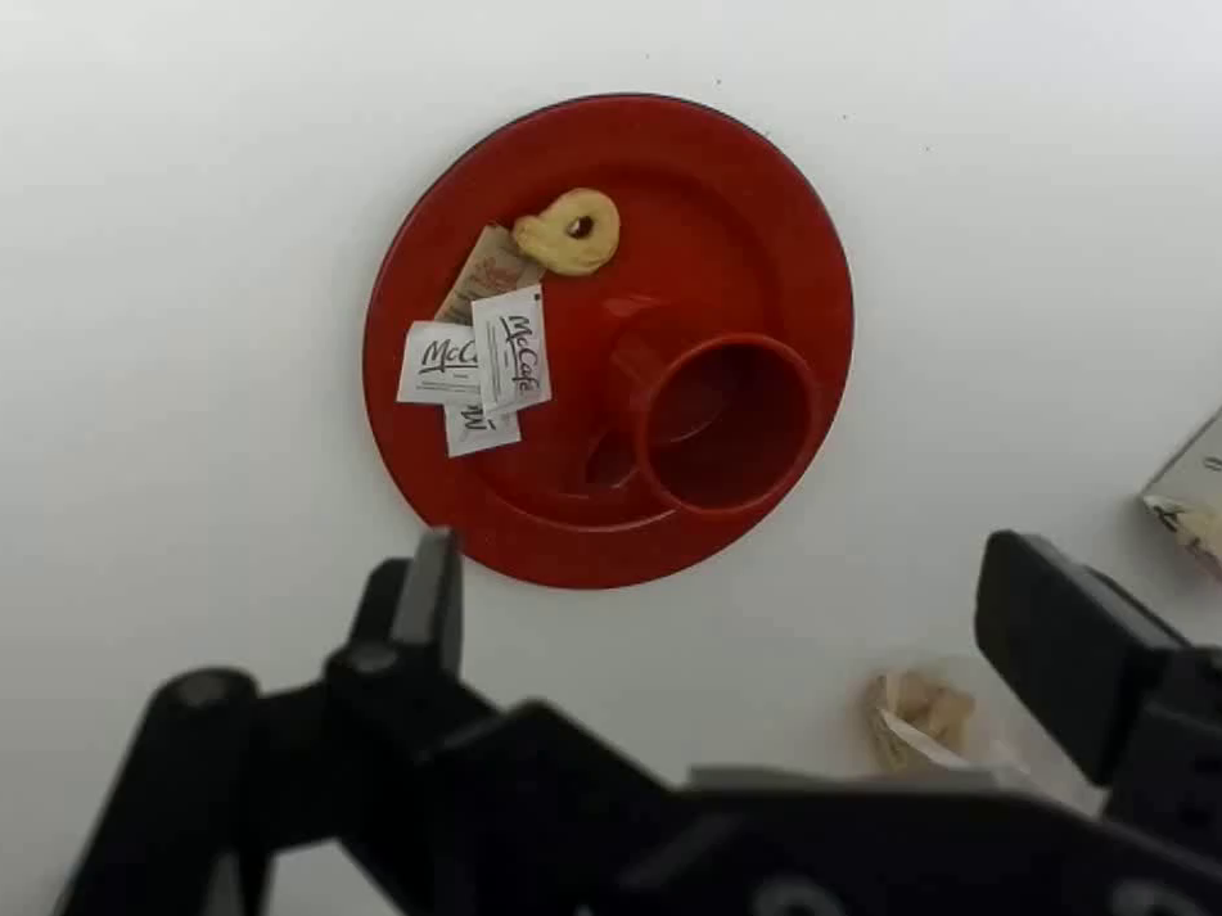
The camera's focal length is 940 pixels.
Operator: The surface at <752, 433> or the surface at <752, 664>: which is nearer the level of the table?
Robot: The surface at <752, 664>
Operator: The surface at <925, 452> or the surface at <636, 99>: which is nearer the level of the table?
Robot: The surface at <925, 452>
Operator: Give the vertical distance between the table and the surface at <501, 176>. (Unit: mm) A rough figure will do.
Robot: 21 millimeters
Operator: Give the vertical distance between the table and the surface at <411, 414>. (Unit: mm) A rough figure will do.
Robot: 20 millimeters
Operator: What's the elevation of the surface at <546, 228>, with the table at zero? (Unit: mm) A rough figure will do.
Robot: 21 millimeters
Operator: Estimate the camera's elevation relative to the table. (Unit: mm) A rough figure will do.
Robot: 476 millimeters
